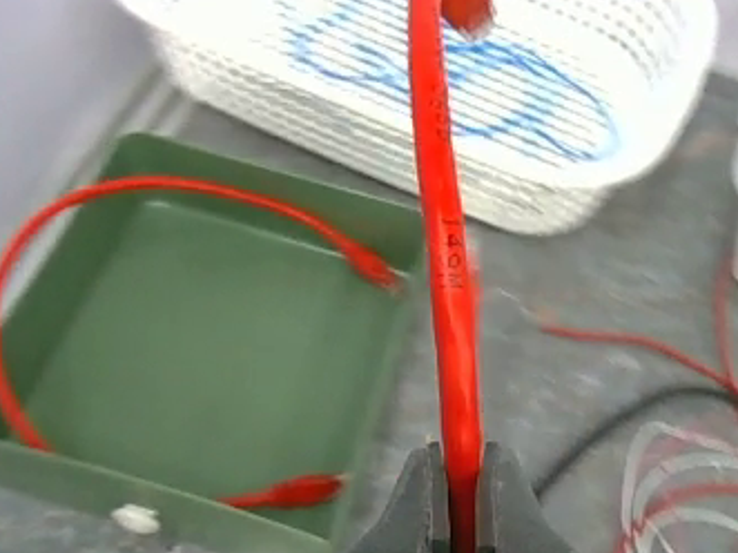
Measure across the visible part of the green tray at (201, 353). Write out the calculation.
Physical span ≈ 19.3 cm
Edges: (26, 293), (385, 400)
Apparent span = √((385 − 26)² + (400 − 293)²) = 375 px
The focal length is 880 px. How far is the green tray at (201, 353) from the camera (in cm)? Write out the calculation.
Depth = focal length × physical span ÷ apparent span = 880 × 19.3 ÷ 375 = 45.3 cm
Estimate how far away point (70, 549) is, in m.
0.425
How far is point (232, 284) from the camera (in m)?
0.508
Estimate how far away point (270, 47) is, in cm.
59.8
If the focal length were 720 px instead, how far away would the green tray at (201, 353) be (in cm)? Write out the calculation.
Depth = focal length × physical span ÷ apparent span = 720 × 19.3 ÷ 375 = 37.1 cm
